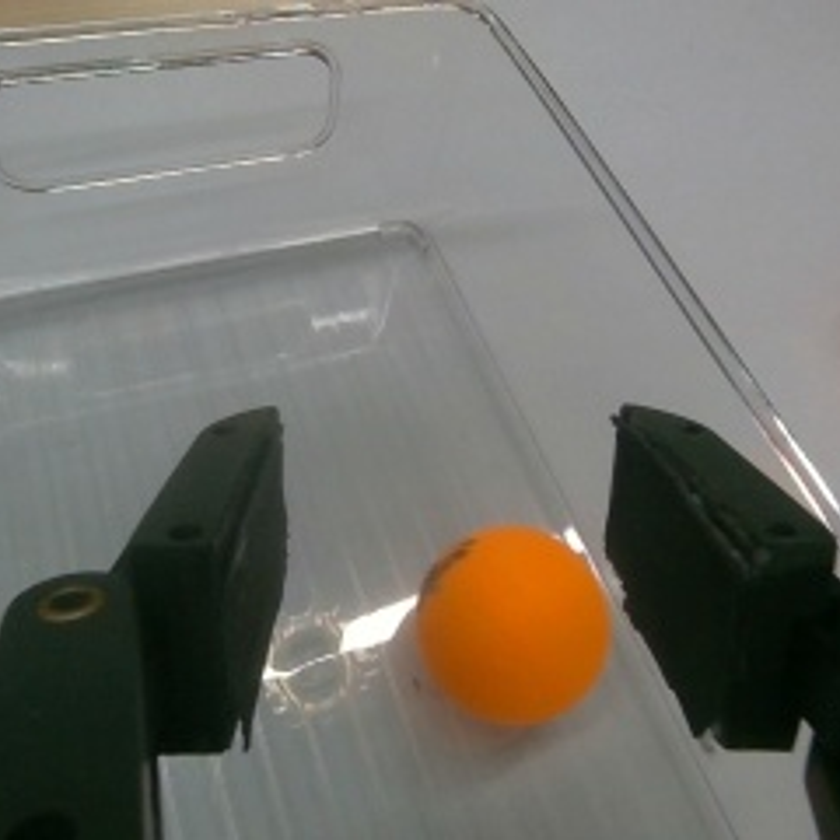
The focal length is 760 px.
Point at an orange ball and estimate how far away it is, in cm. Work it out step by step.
Pixel: (512, 610)
Edge pixels: (445, 555), (583, 694)
Span in pixels = √((583 - 445)² + (694 - 555)²) = 196 px
Actual span ≈ 4.0 cm
Depth = focal length × actual span / span in pixels = 760 × 4.0 / 196 = 15.5 cm
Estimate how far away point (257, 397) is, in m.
0.211
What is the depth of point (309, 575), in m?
0.187
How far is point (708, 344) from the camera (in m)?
0.242
